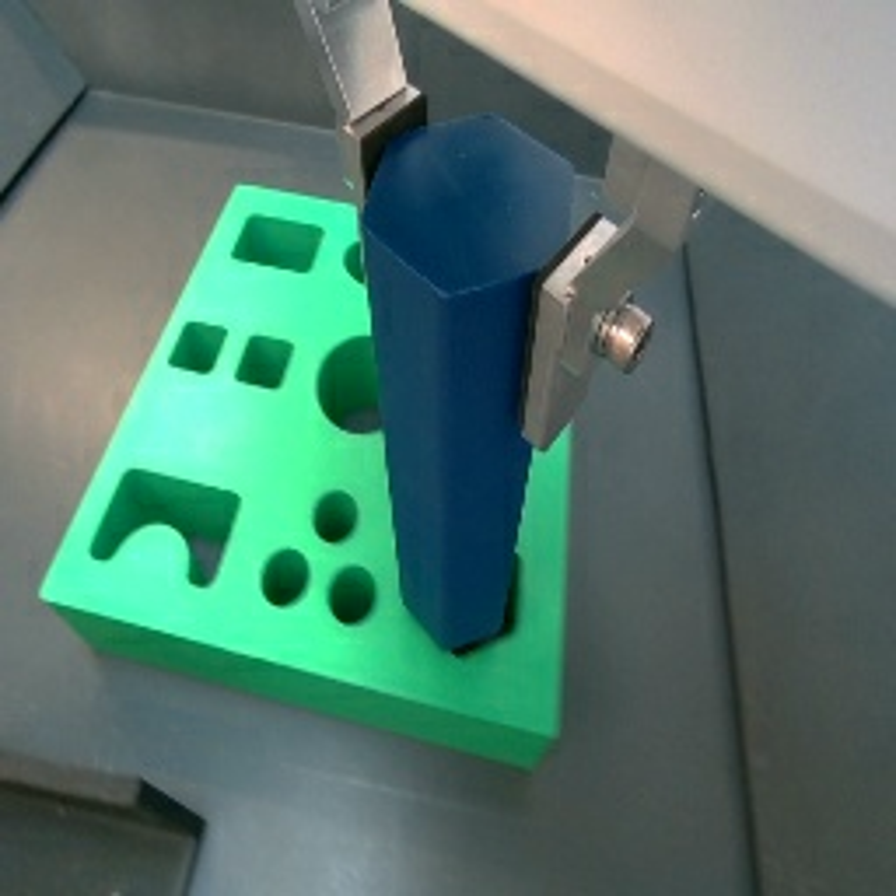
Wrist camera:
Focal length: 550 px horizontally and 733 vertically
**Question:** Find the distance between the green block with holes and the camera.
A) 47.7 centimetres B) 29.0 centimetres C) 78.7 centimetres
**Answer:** B)

